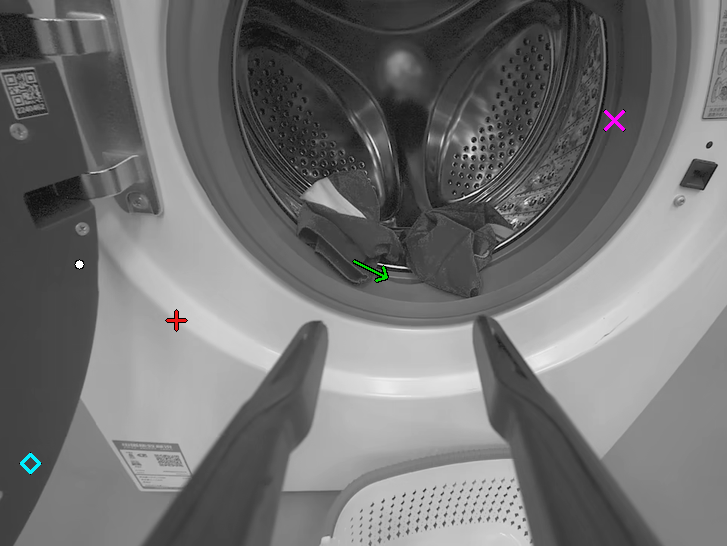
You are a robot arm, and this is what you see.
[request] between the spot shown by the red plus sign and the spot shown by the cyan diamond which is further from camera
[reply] the spot shown by the red plus sign
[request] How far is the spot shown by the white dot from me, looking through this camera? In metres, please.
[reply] 0.212 metres
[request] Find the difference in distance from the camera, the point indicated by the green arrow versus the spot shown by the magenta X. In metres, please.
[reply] 0.098 metres
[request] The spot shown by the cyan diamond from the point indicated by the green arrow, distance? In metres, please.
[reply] 0.257 metres
